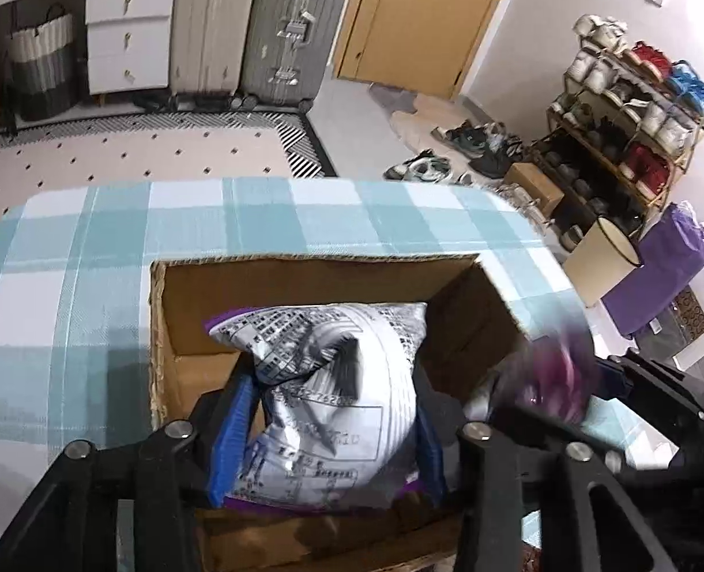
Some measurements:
The distance from the camera to pixel (570, 202) exceeds that to the silver snack bag seen at (335, 393) by 1293 mm.
The distance from the camera to pixel (597, 264) exceeds that to pixel (444, 420) by 983 mm.
The distance from the camera to pixel (441, 73) exceeds that to the open cardboard box seen at (316, 289) by 1831 mm.
The depth of pixel (237, 392) is 93 mm.
The distance of the silver snack bag seen at (335, 393) from the open cardboard box seen at (316, 289) is about 115 mm.
Measured from the camera, pixel (82, 335) is 210 mm away.
In this image, the depth of pixel (514, 190) is roughly 1326 mm.
